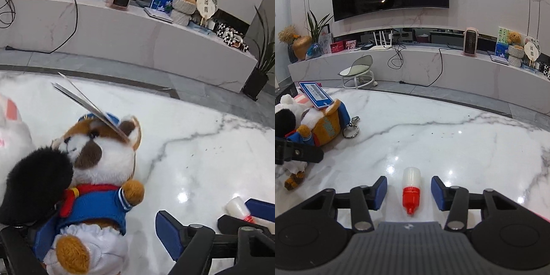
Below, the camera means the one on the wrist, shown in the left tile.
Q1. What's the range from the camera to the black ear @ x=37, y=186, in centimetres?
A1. 11 centimetres

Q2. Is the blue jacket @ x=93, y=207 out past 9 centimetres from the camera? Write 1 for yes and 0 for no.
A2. 1

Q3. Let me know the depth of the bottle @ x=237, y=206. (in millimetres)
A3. 219 millimetres

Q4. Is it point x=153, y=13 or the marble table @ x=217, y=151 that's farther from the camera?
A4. point x=153, y=13

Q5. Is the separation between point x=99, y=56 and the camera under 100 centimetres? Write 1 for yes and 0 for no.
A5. 0

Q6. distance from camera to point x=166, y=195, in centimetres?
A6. 22 centimetres

